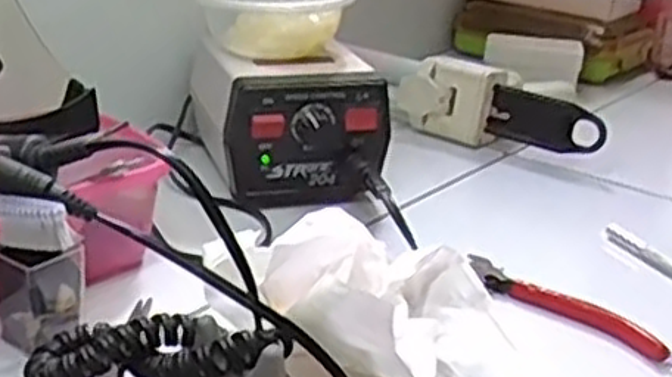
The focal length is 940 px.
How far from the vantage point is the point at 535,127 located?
70.6 cm

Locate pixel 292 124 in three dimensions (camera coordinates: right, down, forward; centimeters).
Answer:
(-2.7, -3.9, 57.6)

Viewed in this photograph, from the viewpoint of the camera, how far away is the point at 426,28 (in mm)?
981

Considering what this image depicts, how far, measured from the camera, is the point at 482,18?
964 mm

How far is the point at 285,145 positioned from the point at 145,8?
16.8 centimetres

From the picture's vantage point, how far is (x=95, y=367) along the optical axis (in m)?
0.38

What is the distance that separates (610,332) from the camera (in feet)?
1.56

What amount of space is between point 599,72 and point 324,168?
1.308ft

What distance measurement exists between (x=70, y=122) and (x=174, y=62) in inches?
7.94

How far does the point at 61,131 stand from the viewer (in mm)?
493

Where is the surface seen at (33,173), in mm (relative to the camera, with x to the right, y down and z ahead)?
(-127, -7, 382)

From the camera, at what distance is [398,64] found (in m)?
0.74

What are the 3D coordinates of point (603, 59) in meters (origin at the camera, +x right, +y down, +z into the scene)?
(0.244, -0.118, 0.892)

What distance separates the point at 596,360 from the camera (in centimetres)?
46.4

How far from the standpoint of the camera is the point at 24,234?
368 millimetres

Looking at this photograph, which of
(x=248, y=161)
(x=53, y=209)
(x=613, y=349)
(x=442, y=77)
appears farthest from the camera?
(x=442, y=77)

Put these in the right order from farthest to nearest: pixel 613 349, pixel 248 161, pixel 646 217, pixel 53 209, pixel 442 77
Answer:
1. pixel 442 77
2. pixel 646 217
3. pixel 248 161
4. pixel 613 349
5. pixel 53 209

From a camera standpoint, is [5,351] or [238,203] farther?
[238,203]

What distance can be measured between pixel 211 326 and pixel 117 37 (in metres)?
0.35

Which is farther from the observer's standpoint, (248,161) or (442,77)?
(442,77)

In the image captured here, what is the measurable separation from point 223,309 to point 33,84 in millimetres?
181

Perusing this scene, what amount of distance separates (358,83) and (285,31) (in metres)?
0.06
